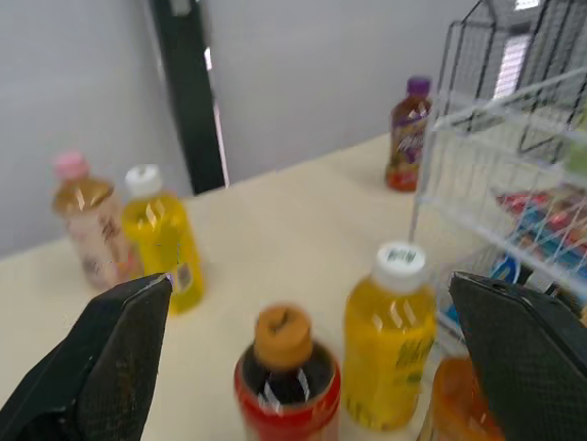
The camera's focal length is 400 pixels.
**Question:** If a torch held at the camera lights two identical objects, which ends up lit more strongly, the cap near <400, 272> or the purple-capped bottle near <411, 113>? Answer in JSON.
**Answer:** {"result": "the cap"}

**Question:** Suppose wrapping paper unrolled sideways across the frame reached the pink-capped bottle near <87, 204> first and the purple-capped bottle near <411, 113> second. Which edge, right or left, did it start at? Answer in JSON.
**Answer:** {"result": "left"}

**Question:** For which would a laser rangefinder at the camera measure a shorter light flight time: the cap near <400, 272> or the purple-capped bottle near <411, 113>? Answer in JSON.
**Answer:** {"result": "the cap"}

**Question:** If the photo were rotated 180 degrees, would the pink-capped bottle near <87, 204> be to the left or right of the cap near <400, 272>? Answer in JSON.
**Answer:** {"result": "right"}

